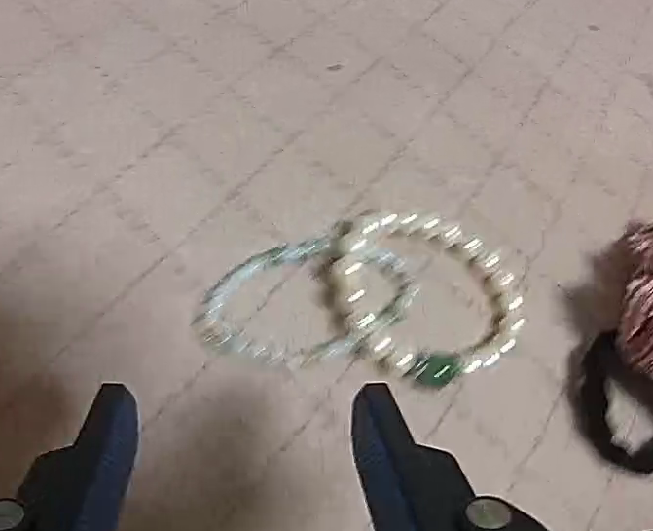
Please tell me the depth of pixel (555, 407) as seen from the camera. I need it in cm. Answer in JSON.
=> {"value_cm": 20.1}
Am I right that pixel (65, 475) is closer to the camera than pixel (572, 221), or not? Answer in JSON.
=> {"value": true}
Who's closer to the camera, pixel (214, 197) or pixel (535, 528)? Answer in JSON.
=> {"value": "pixel (535, 528)"}
